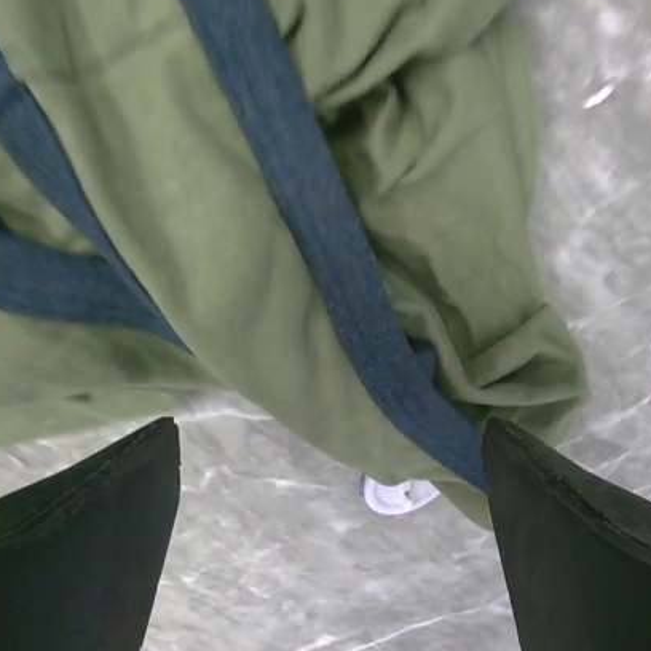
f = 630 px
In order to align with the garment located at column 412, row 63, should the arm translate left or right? Measured against the claw, the garment located at column 412, row 63 lies right.
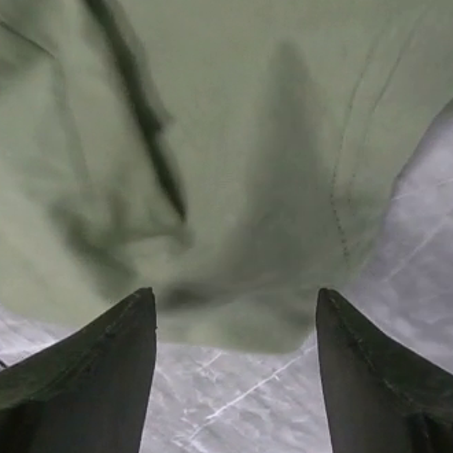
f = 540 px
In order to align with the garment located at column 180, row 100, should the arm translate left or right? Measured against the claw, the garment located at column 180, row 100 lies left.
